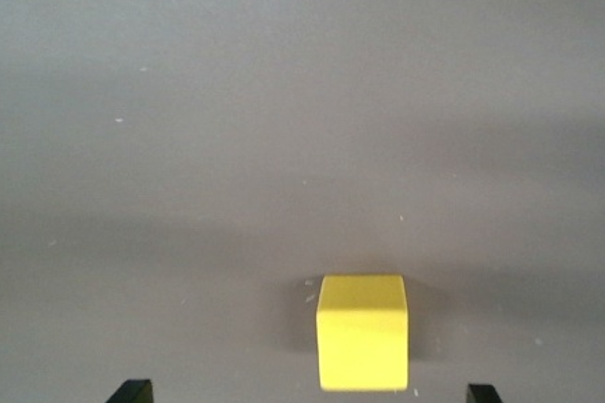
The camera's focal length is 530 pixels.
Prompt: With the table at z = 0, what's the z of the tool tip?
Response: 0.167 m.

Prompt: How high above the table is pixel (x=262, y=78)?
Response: 0.000 m.

